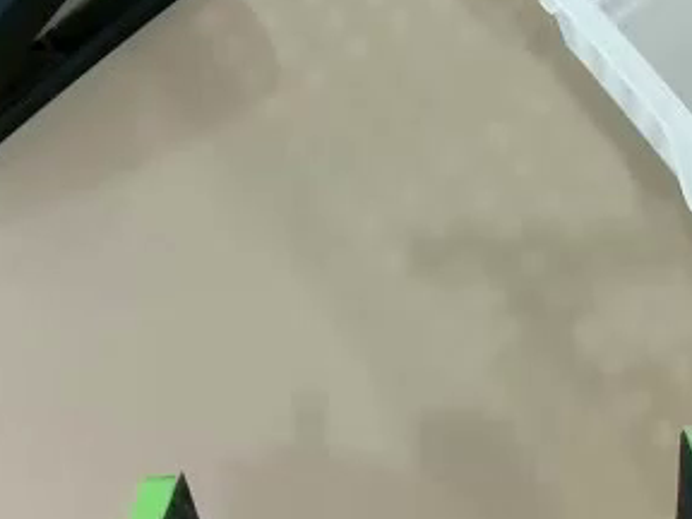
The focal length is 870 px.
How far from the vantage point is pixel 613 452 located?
0.232m

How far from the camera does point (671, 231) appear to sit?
231mm

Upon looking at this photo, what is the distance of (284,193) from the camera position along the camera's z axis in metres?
0.259

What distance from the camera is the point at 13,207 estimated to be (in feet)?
0.925

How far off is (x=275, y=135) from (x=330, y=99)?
20 millimetres

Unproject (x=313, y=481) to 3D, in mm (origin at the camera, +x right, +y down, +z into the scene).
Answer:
(-10, 65, 251)

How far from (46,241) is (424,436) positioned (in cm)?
13.8

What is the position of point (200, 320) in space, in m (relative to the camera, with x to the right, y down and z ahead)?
(-0.044, 0.019, 0.263)

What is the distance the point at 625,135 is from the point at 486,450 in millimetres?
97

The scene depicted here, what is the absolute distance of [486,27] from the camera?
24.7 cm

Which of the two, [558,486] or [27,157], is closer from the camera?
[558,486]

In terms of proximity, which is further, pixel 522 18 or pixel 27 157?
pixel 27 157

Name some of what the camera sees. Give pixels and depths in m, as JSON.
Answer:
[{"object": "little black stapler", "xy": [44, 3], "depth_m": 0.235}]

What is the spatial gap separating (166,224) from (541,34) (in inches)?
5.01

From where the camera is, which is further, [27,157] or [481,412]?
[27,157]

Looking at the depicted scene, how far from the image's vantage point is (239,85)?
265mm

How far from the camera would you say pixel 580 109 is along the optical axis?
239mm

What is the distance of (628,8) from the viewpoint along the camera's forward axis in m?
0.235
